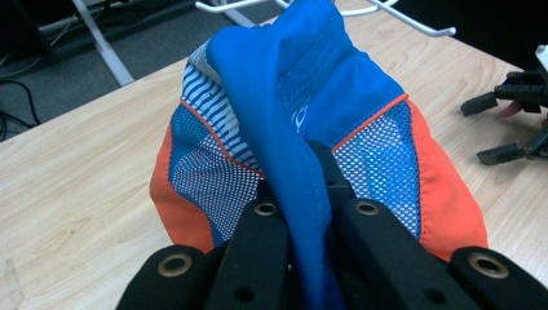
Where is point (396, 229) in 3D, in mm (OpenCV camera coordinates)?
(28, 17, 65)

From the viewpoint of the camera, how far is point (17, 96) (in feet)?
4.404

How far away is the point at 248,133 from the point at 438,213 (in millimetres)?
78

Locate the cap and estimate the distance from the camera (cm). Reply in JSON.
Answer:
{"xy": [310, 129], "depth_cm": 12.0}

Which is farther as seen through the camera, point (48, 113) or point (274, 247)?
point (48, 113)

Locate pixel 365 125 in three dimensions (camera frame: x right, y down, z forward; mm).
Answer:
(39, -13, 119)

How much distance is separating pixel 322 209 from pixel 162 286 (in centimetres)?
4.4

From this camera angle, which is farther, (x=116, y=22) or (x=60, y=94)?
(x=116, y=22)

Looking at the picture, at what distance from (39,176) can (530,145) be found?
1.925 ft

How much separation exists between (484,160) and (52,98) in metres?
1.671

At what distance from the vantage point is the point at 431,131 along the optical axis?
0.384 metres

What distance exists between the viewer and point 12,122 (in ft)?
4.084

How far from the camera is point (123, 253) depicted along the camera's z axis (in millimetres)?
297

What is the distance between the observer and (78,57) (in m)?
1.516

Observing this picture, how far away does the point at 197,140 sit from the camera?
4.44 inches

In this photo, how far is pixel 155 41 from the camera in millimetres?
1610

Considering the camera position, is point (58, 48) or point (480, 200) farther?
point (58, 48)

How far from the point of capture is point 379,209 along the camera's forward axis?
73 millimetres
